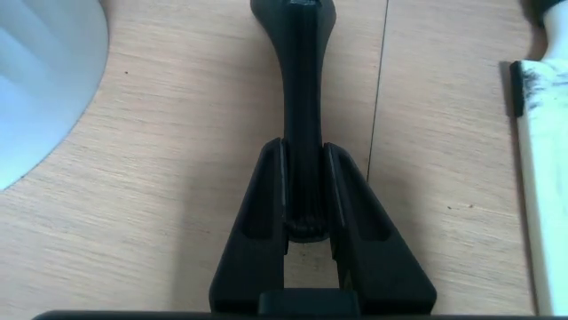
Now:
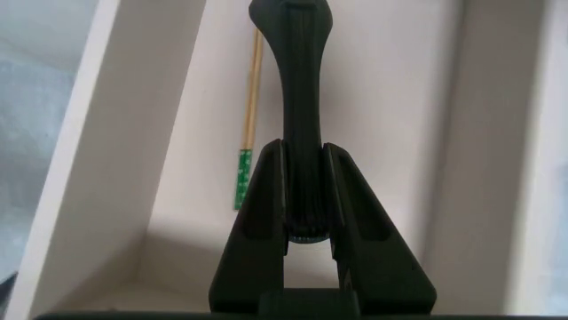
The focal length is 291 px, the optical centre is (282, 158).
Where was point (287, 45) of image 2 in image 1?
moved
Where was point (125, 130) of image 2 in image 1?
out of view
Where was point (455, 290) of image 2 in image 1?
out of view
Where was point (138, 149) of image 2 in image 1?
out of view
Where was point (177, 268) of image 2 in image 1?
out of view
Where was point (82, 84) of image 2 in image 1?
out of view
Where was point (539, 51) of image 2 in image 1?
out of view
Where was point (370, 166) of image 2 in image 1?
out of view
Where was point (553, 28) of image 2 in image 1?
out of view
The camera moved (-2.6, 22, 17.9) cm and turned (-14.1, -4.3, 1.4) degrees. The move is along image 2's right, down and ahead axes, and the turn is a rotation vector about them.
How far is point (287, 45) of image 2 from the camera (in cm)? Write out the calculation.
Same point in image 1: it moved, so can't triangulate
Depth by eye ≈ 14.4 cm
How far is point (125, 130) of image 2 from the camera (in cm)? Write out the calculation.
Same point in image 1: out of view, so can't triangulate
Depth by eye ≈ 26.5 cm
